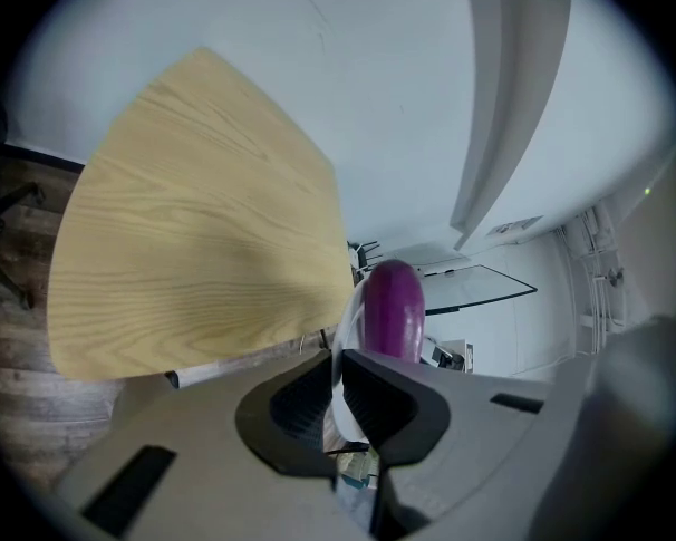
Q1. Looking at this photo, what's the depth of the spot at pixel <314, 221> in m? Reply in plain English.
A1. Roughly 0.433 m from the viewpoint.

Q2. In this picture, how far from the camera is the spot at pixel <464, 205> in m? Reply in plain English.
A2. The camera is 1.099 m from the spot at pixel <464, 205>.

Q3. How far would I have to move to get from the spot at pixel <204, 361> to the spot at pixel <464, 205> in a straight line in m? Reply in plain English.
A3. Around 1.610 m.

